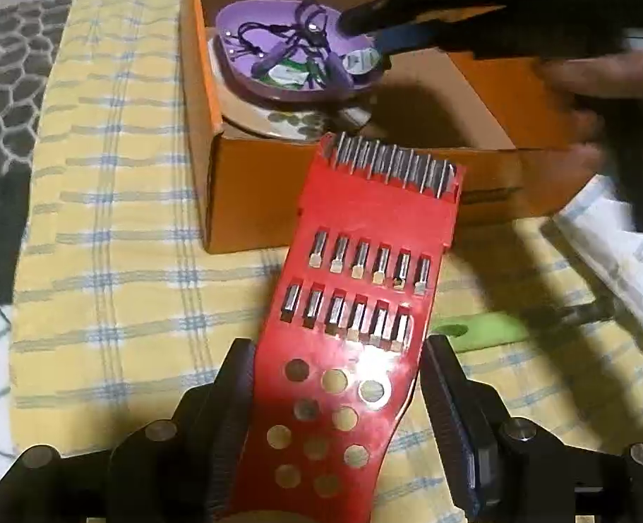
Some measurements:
(1) distance camera point [284, 373]
Solution: Estimated at 117 mm.
(2) Checking: how far is the yellow checked cloth at pixel [116, 272] from my camera right now?
Solution: Its depth is about 219 mm.
(3) In this picture, how far from the camera is the box at pixel [263, 203]?
Solution: Somewhere near 206 mm.
(4) So is point [338, 157] further from the camera than 300 mm, would you say? Yes or no?
Solution: No
(5) Is point [170, 430] set back farther from the camera than the red grater at pixel [363, 302]? Yes or no?
Solution: No
(6) Depth estimate for point [381, 339], please.
Solution: It's roughly 120 mm from the lens.
(7) If you measured from the camera, would point [73, 363] or point [637, 183] be closer?
Solution: Point [637, 183].
(8) Could you estimate how far point [611, 462] is from the camera?
Solution: Point [611, 462] sits about 65 mm away.
